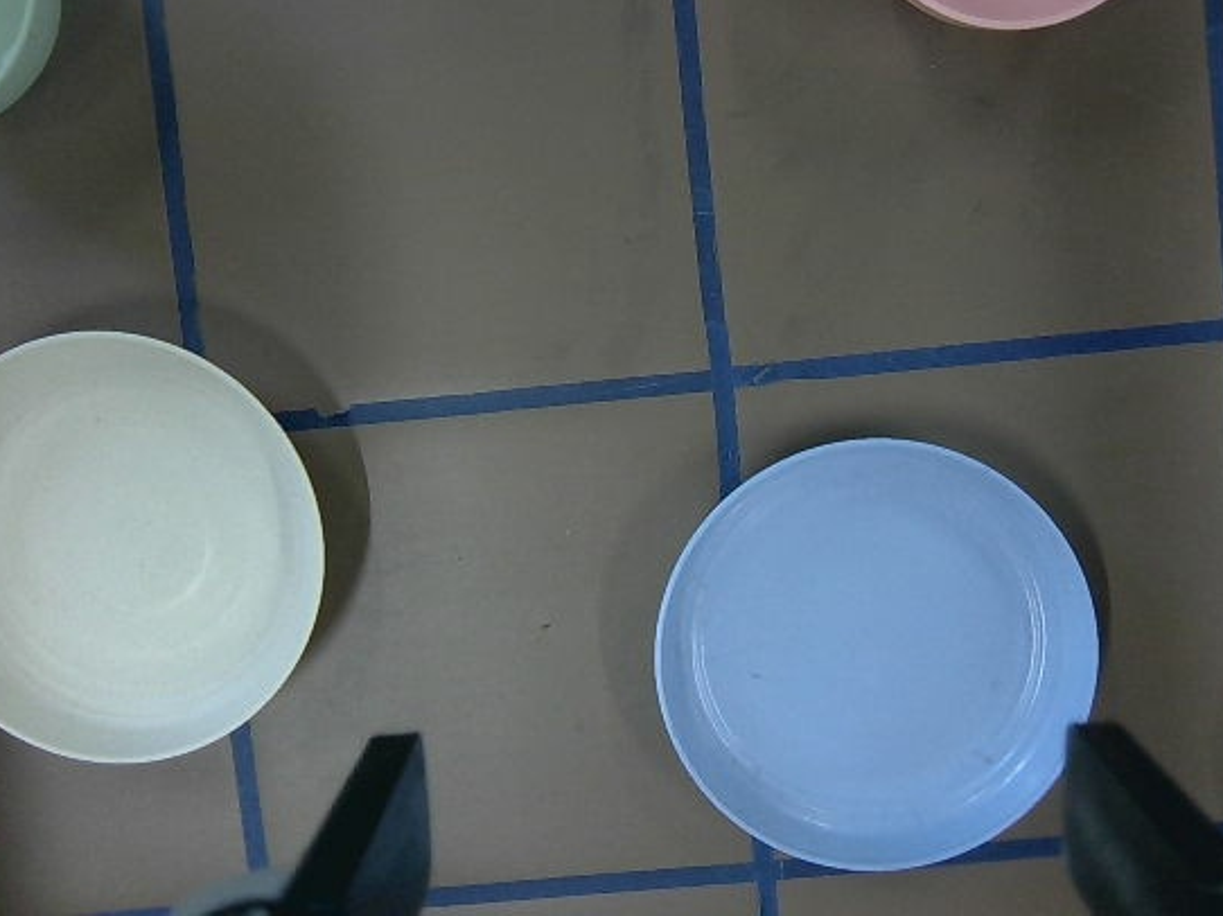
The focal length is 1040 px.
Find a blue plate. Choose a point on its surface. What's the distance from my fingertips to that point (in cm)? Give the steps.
Where the fingertips would meet: pixel (740, 759), depth ≈ 16.0 cm
Blue plate: pixel (874, 650), depth ≈ 49.2 cm
Ahead = object depth - fingertip depth = 49.2 - 16.0 = 33.2 cm
Right of the fingertips ≈ 8.5 cm
Down from the fingertips ≈ 7.4 cm
Distance = sqrt(ahead^2 + right^2 + down^2) = sqrt(33.2^2 + 8.5^2 + 7.4^2) = 35.1 cm
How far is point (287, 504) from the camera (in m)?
0.482
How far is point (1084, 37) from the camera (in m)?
0.474
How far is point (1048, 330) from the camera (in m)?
0.484
